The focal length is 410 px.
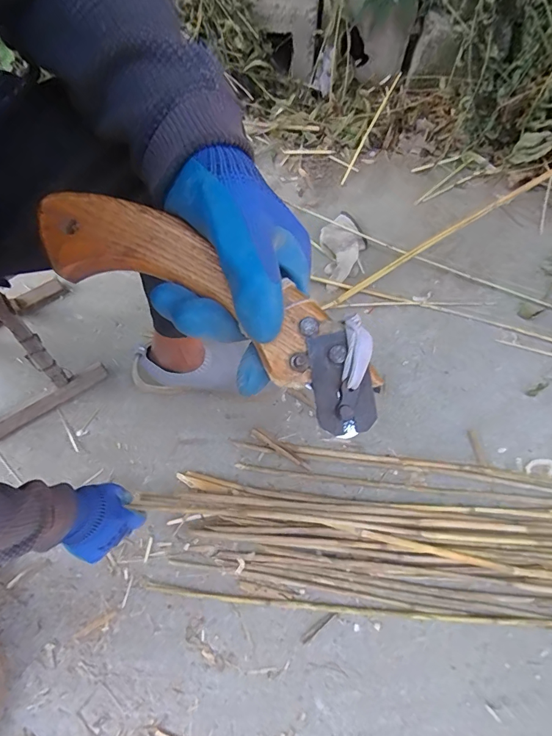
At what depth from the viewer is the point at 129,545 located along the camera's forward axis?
650 millimetres

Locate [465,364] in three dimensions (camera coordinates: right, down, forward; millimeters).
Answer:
(348, -7, 754)

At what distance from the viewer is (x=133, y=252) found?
23.3cm

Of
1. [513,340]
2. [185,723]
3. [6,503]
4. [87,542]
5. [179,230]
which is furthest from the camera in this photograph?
[513,340]

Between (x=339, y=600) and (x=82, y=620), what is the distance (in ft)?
1.27

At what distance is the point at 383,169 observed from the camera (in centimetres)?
91.4

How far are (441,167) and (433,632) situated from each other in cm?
90.4

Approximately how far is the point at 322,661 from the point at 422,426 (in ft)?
1.29

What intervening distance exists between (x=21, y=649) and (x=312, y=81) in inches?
47.50

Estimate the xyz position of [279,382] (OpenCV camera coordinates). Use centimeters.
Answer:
(0.2, 0.8, 23.3)

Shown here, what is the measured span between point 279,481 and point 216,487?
10.4 centimetres

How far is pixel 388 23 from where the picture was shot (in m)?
0.84

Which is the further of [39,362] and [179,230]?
[39,362]

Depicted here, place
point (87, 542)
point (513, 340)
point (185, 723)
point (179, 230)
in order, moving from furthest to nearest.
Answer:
point (513, 340) → point (185, 723) → point (87, 542) → point (179, 230)

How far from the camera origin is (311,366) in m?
0.22

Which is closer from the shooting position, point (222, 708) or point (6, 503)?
point (6, 503)

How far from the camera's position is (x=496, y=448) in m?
0.69

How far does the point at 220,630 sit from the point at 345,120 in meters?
1.02

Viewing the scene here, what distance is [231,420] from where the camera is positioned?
2.353ft

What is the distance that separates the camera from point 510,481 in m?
0.67

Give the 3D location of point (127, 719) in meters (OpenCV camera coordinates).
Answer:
(-0.208, 0.493, 0.575)

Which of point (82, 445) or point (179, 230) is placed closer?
point (179, 230)

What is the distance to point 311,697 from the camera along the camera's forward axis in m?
0.58
